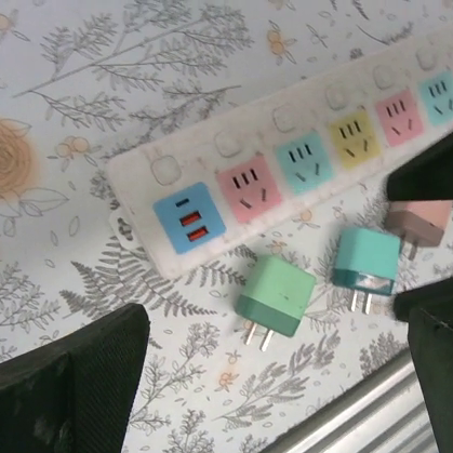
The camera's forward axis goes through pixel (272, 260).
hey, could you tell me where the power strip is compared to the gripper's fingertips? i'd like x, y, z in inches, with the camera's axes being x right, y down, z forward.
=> [-0.5, -2.8, 4.6]
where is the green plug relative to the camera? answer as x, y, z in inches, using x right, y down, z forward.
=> [0.1, 0.9, 11.0]
